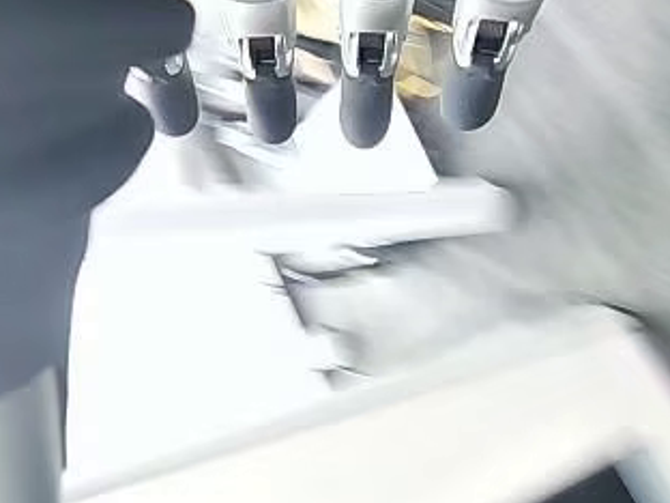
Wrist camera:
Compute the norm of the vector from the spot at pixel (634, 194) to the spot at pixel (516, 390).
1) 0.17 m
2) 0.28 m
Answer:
2)
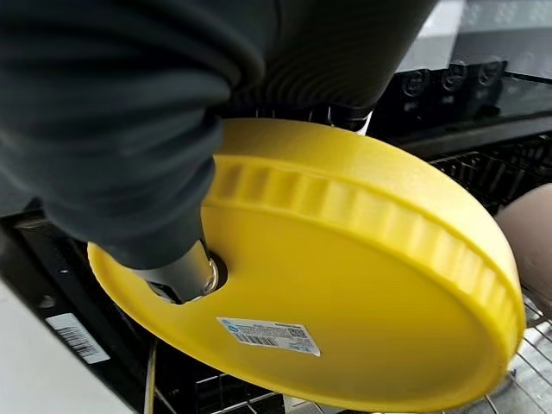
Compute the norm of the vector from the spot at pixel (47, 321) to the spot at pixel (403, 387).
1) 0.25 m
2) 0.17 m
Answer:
1)
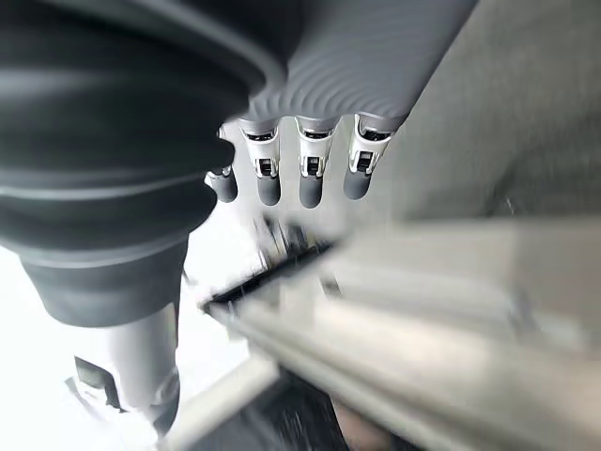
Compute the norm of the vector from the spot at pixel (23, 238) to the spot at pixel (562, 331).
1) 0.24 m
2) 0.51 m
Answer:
1)
